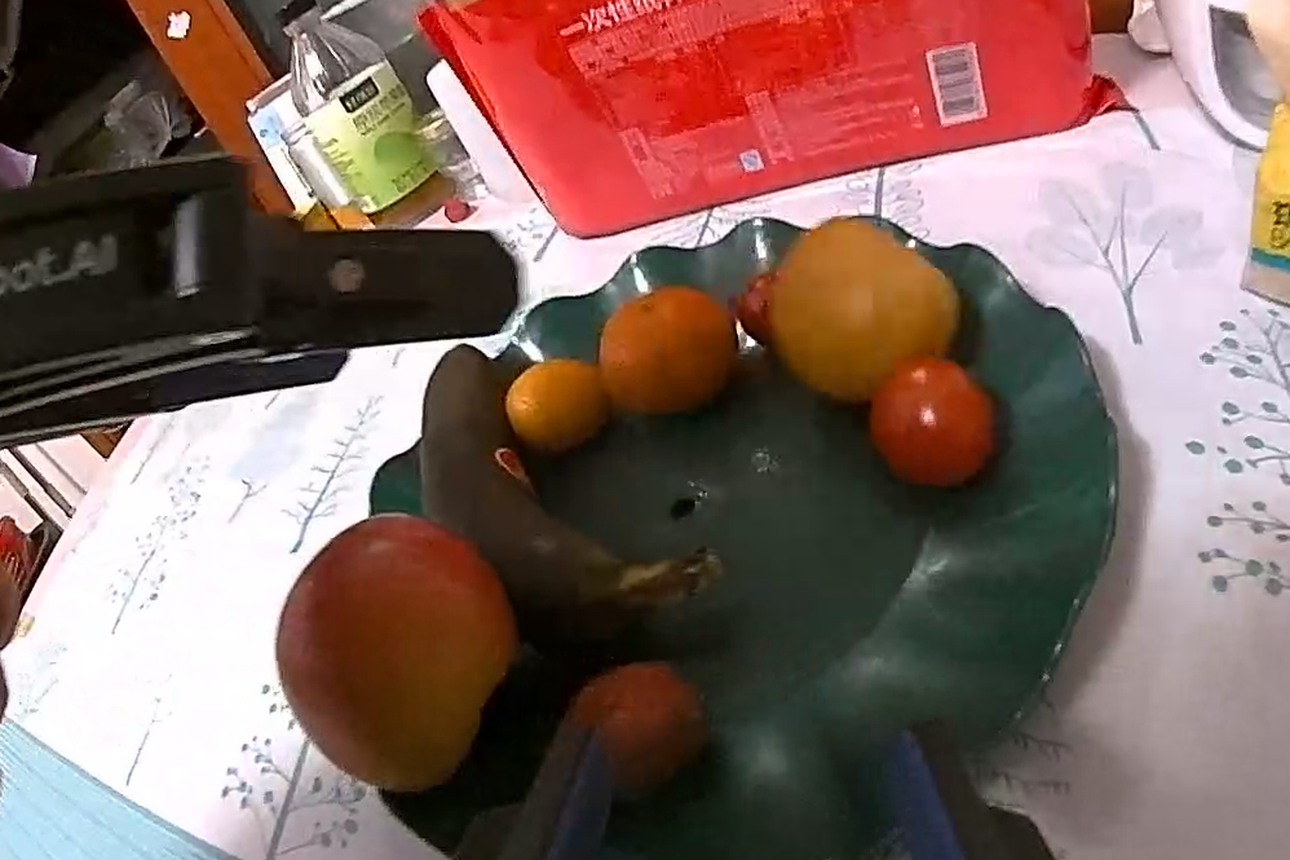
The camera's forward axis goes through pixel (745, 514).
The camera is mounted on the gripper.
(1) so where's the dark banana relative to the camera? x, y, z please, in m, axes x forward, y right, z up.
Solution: (0.202, -0.047, -0.015)
